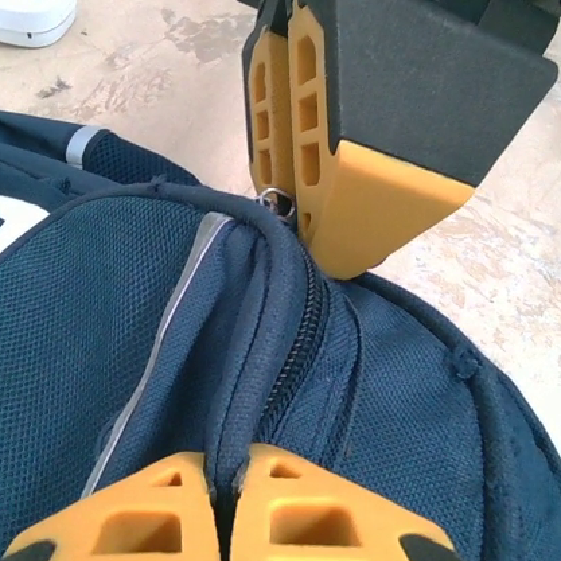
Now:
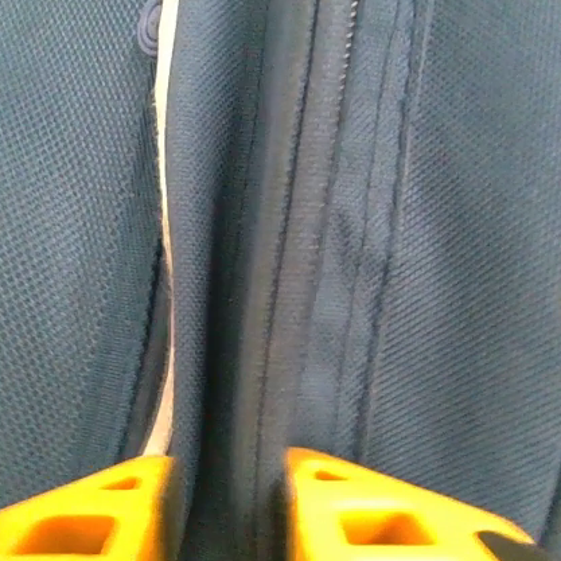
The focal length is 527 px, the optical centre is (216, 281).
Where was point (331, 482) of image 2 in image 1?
on the gripper
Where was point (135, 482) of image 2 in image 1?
on the gripper
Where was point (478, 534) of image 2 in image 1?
on the gripper
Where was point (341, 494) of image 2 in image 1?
on the gripper
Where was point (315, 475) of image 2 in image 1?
on the gripper
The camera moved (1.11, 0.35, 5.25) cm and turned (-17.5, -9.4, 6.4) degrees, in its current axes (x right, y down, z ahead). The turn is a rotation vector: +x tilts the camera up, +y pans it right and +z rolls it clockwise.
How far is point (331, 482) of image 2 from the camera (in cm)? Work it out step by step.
Same point in image 1: it moves with the camera, so can't triangulate
Depth: about 7.7 cm
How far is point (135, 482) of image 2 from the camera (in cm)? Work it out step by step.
Same point in image 1: it moves with the camera, so can't triangulate
Depth: about 7.9 cm
